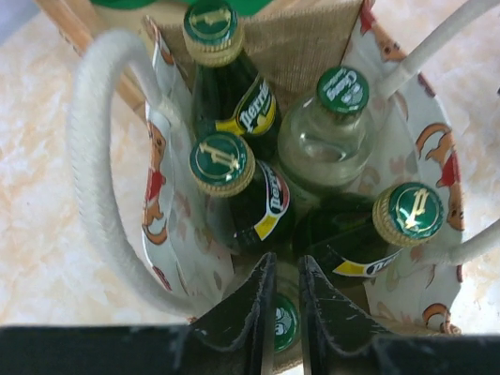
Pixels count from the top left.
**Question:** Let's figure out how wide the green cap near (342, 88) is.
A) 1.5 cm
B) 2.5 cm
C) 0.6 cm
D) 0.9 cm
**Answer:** B)

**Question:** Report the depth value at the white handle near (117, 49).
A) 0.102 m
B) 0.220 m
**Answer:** A)

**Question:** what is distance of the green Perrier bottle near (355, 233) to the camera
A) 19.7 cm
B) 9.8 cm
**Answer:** A)

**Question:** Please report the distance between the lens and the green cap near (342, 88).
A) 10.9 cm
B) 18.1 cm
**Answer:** B)

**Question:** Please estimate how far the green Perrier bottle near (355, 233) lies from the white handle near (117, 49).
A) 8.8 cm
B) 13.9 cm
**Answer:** B)

